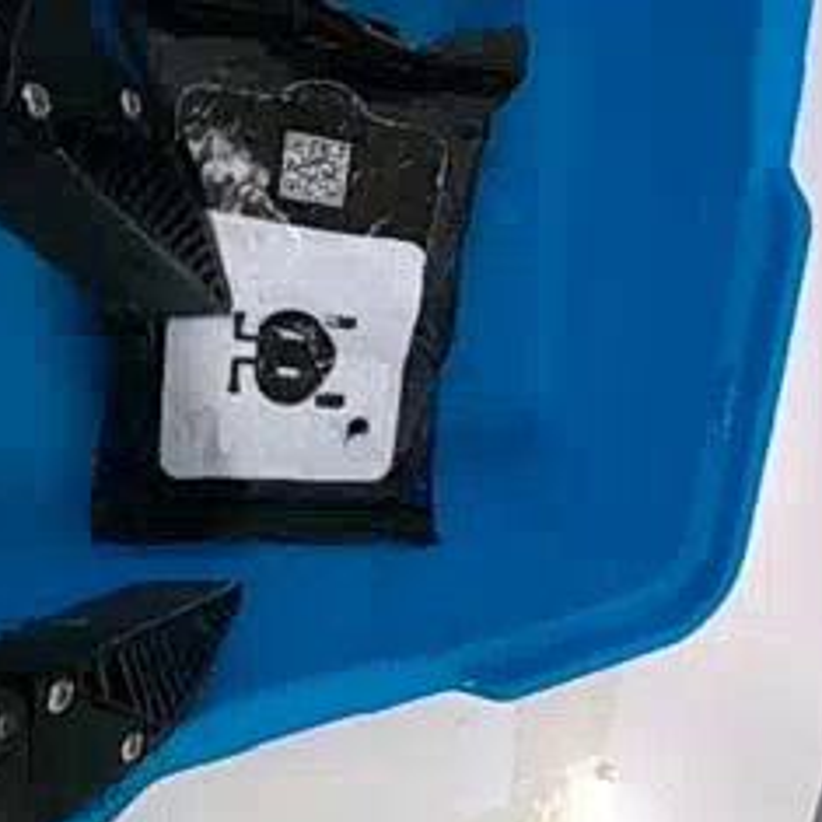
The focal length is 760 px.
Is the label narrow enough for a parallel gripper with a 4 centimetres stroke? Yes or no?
No.

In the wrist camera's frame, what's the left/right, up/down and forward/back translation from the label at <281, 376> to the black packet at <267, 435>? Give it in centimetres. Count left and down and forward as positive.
0.5, 1.5, 0.3

